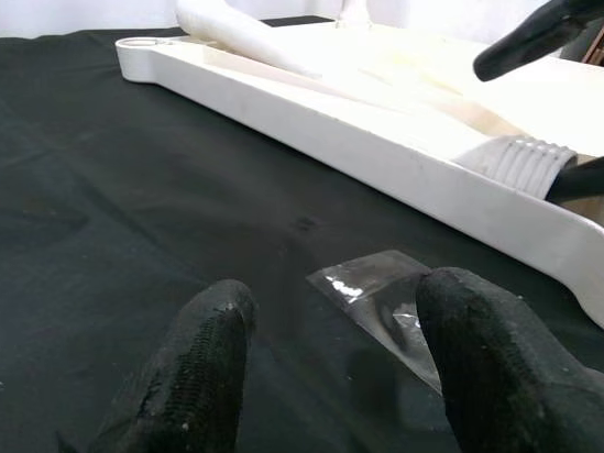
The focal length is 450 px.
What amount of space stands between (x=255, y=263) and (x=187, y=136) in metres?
0.16

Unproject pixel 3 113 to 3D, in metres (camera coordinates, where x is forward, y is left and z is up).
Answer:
(0.352, 0.233, 0.088)

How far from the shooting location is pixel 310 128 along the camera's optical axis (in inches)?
11.29

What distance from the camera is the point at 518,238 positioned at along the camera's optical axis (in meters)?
0.21

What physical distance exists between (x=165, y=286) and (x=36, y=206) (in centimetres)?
10.4

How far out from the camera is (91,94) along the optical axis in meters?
0.41

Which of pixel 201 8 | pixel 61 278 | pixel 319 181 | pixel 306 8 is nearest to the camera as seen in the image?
pixel 61 278

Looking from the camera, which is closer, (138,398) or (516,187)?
(138,398)

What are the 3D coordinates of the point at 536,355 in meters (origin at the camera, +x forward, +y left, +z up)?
(0.064, -0.034, -0.019)

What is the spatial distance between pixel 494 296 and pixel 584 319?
0.466 feet

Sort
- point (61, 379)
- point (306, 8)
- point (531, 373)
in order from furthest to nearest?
point (306, 8) > point (61, 379) > point (531, 373)

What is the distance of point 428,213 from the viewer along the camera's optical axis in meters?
0.25

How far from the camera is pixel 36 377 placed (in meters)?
0.15

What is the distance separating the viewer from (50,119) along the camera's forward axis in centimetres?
34.8

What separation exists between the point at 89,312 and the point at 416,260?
144 mm

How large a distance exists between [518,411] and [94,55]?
57.7cm

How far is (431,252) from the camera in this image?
0.22 m

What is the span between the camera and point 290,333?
16.7cm

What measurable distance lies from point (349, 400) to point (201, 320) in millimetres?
85

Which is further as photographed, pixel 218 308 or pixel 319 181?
pixel 319 181

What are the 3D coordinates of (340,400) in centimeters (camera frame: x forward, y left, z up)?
(14.5, -1.3, -5.7)

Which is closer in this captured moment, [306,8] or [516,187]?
[516,187]

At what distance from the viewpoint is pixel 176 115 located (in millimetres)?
364
